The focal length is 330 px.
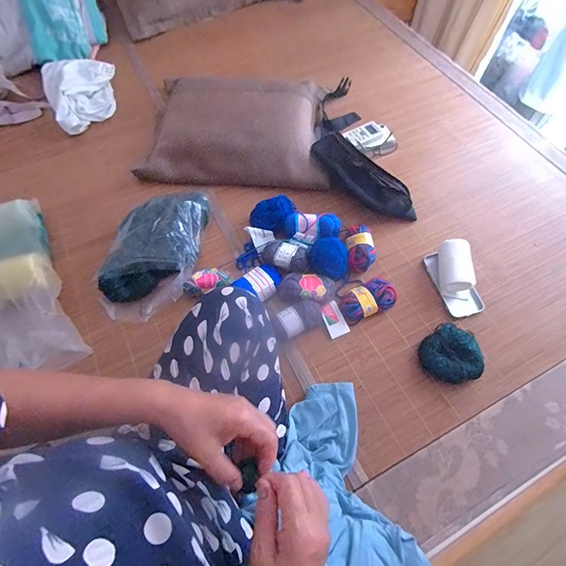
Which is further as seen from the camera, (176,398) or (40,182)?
(40,182)

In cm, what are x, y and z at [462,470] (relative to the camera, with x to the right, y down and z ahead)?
(29.8, 31.1, 54.3)

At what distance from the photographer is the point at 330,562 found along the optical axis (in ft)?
1.422

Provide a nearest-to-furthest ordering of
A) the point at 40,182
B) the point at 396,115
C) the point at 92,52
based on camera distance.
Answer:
1. the point at 40,182
2. the point at 396,115
3. the point at 92,52

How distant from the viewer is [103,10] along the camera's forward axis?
3.879 ft

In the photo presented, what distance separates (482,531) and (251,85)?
1062 millimetres

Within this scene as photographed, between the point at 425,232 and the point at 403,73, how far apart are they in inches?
24.42

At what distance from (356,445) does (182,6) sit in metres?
1.476

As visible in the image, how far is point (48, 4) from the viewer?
1.048 metres

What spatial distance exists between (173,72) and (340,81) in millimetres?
588

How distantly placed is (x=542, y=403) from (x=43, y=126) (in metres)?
1.379

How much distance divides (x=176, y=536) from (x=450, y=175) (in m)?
0.905

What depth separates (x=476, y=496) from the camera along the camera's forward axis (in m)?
0.525

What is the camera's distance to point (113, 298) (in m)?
0.672

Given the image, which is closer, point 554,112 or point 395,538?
point 395,538

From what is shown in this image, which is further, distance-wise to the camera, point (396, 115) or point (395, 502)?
point (396, 115)

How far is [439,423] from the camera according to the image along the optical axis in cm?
57.6

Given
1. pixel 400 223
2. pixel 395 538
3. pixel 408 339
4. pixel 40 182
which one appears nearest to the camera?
pixel 395 538

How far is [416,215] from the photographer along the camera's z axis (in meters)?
0.755

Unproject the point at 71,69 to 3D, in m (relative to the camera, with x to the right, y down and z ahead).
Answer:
(-0.610, -0.617, 0.965)

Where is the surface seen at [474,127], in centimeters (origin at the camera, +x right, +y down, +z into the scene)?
(54.7, -44.3, 92.5)

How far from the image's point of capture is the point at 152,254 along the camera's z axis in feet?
2.036

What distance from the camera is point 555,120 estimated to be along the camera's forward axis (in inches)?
67.29
